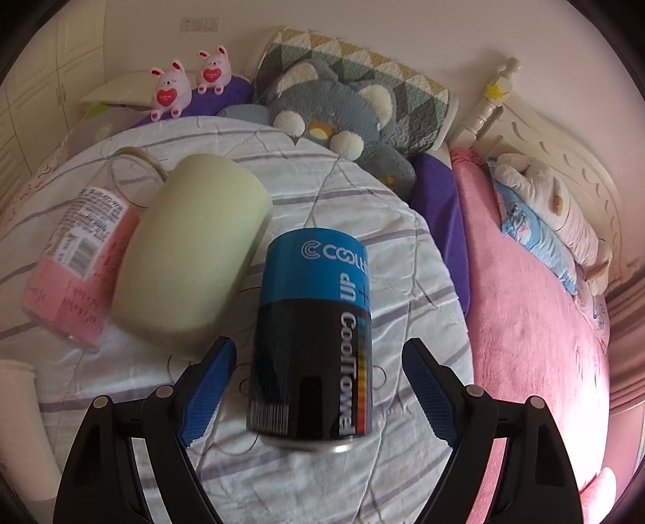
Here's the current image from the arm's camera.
* **grip width for the blue-and-black printed can at 312,334:** 59 mm
* **the blue-and-black printed can at 312,334 distance from the pale green matte tumbler at 189,258:** 69 mm
